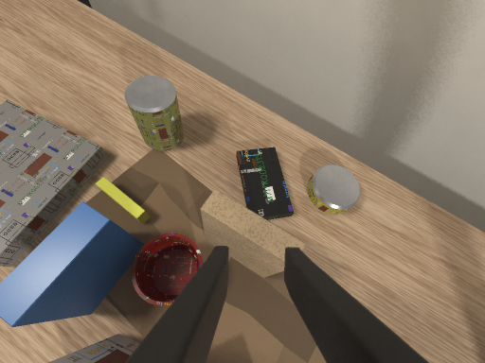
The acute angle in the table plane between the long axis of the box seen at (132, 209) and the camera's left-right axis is 37 deg.
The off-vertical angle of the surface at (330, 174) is 90 deg.
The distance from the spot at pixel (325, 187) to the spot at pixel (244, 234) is 22cm.
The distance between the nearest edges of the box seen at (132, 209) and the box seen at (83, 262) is 2cm.
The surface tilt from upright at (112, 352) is 0 deg.
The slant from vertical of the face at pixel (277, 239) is 90 deg.
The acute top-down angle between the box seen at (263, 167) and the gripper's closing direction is 79 deg.
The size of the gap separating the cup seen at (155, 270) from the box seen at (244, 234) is 2cm.
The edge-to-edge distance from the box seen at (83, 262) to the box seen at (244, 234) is 9cm.
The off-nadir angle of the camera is 26 deg.
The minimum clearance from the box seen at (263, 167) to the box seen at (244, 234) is 4cm.
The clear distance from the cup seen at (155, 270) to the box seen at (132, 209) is 5cm.
